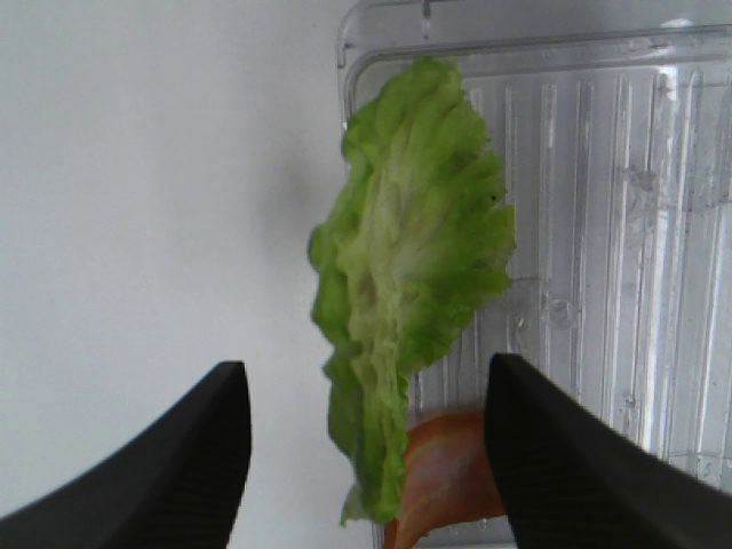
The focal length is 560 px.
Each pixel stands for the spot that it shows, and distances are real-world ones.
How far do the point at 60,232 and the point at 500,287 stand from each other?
146 millimetres

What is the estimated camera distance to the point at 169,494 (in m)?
0.075

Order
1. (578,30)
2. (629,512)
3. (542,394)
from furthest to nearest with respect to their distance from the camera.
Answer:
(578,30)
(542,394)
(629,512)

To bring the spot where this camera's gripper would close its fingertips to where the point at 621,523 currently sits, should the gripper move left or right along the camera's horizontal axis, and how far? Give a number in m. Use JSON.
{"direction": "right", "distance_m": 0.029}

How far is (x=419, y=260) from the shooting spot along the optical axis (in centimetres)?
17.4

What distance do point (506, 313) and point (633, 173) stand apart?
0.199ft

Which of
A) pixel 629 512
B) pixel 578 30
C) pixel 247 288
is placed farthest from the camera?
pixel 247 288

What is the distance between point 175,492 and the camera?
78 millimetres

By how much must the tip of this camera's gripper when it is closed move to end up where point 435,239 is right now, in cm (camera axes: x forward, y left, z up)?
(5.3, -2.2, 3.5)

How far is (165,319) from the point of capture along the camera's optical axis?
195 mm

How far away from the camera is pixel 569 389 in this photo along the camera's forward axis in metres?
0.202

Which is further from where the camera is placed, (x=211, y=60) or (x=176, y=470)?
(x=211, y=60)

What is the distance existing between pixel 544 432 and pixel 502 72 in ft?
0.391

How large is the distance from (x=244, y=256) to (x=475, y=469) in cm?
11.2

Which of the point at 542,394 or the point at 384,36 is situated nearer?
the point at 542,394

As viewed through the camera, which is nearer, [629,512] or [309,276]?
[629,512]

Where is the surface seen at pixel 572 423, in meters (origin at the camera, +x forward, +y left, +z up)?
(0.088, -0.032, -0.027)

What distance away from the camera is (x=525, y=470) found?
0.322ft

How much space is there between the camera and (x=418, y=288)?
0.592ft

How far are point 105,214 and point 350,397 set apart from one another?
0.120m

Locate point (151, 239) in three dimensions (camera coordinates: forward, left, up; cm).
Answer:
(18.8, 7.0, 0.3)

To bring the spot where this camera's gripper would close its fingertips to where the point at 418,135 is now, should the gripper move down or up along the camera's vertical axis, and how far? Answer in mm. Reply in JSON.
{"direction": "up", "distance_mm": 62}

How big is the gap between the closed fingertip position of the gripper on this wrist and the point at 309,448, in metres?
0.099

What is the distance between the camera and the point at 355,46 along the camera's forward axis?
0.172m

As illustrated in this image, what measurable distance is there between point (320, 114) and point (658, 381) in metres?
0.149

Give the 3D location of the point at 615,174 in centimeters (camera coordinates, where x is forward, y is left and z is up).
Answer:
(18.2, -8.1, 2.4)

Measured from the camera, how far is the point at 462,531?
8.54 inches
